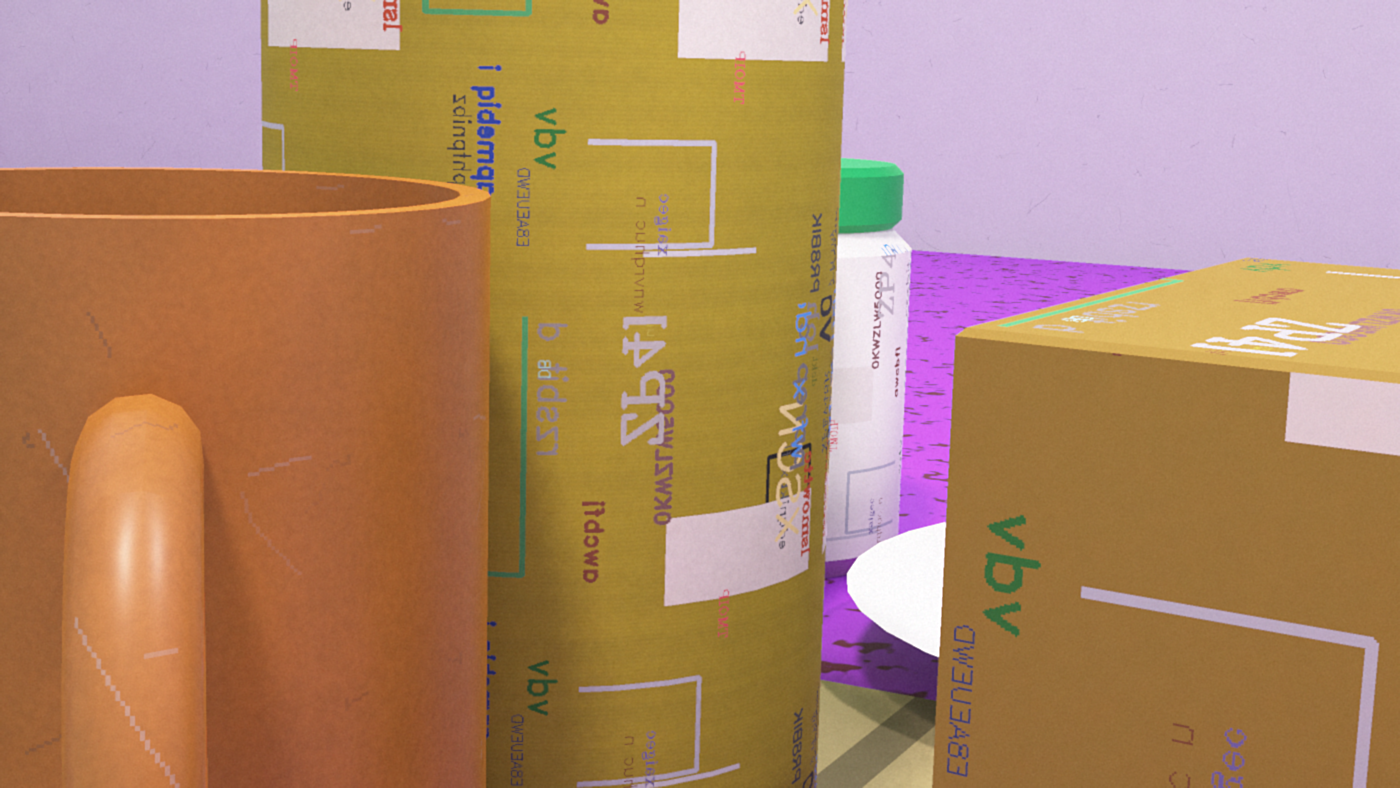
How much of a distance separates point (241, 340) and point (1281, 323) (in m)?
0.099

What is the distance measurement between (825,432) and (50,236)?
120 millimetres

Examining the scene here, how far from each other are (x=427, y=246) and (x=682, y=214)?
0.053 m

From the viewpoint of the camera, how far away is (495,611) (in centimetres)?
23.0

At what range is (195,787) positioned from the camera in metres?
0.136

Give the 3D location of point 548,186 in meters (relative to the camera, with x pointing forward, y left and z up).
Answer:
(0.221, 0.017, 0.024)

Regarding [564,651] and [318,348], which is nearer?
[318,348]

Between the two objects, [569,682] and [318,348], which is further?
[569,682]

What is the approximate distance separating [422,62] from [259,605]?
0.076 m

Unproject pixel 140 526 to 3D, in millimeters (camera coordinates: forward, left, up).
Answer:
(139, 40, -10)

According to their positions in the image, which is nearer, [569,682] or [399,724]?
[399,724]

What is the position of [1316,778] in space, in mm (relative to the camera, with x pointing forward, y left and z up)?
(167, -53, -33)

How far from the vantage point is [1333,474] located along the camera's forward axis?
0.163 m

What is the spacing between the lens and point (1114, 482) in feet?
0.569

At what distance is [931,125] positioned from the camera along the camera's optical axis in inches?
49.07

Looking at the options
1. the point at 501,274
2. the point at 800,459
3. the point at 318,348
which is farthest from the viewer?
the point at 800,459

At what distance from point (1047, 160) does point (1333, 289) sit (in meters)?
1.016

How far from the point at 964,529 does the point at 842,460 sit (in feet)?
0.884

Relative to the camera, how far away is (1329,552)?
16.4 centimetres

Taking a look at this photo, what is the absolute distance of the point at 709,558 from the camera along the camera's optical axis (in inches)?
9.27

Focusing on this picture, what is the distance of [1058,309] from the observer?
19.5 cm

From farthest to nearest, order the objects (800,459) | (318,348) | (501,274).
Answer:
(800,459), (501,274), (318,348)

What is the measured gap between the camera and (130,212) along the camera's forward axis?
0.222m
